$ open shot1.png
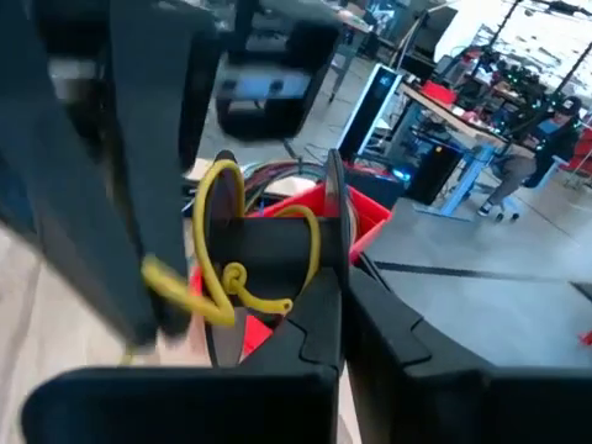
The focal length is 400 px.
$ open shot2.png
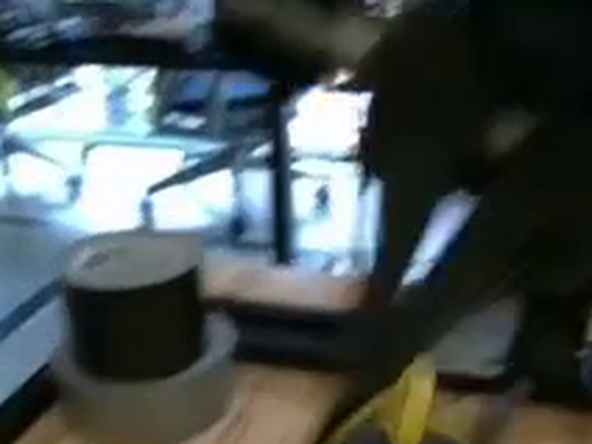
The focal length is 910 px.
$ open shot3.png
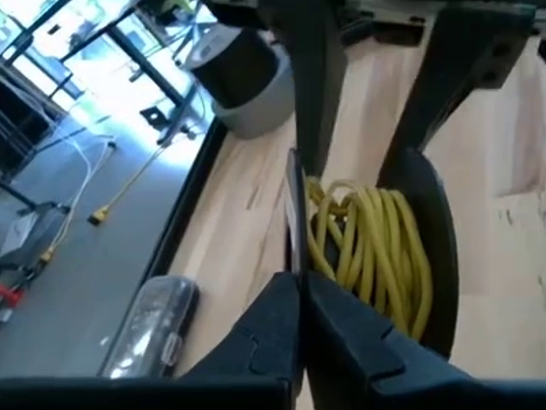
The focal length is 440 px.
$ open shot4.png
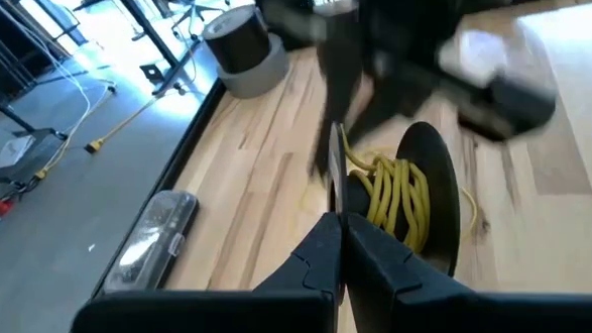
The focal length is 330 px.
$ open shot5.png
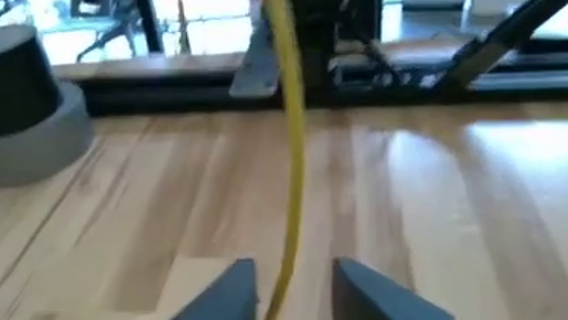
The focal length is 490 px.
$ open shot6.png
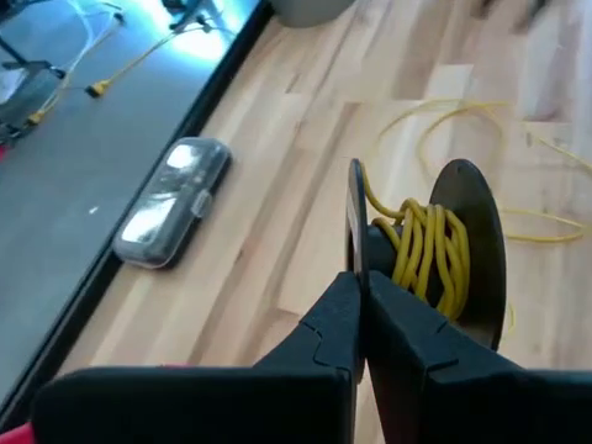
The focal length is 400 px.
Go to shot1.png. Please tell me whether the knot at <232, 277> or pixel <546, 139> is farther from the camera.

pixel <546, 139>

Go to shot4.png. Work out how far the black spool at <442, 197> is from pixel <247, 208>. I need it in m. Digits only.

0.37

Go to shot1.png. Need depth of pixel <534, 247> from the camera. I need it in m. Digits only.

3.73

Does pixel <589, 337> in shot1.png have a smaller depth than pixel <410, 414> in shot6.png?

No

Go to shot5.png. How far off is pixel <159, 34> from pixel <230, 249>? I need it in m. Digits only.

2.27

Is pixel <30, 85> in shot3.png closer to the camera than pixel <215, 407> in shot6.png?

No

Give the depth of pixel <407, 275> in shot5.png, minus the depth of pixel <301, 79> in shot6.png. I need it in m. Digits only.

-0.18

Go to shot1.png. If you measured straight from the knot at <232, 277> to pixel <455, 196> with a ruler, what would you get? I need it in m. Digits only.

3.70

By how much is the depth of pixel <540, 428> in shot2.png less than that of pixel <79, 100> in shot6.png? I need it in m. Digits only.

2.09

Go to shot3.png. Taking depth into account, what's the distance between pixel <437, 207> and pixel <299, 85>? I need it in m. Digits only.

0.08

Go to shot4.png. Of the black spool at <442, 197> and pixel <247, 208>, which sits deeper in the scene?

pixel <247, 208>

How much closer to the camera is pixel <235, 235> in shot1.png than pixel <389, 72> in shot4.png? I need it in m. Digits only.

0.06

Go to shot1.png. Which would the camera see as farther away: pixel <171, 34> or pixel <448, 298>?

pixel <448, 298>

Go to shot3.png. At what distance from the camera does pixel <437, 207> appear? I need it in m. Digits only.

0.13

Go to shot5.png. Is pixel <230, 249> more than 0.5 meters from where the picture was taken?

No

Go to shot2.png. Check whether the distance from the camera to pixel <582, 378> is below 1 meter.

Yes

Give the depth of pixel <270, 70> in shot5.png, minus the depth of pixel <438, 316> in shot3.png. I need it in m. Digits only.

0.47

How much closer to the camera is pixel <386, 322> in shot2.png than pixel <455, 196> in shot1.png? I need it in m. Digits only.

3.30

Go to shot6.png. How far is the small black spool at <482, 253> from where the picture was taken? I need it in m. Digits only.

0.12

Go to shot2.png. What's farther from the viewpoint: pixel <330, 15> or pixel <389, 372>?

pixel <330, 15>

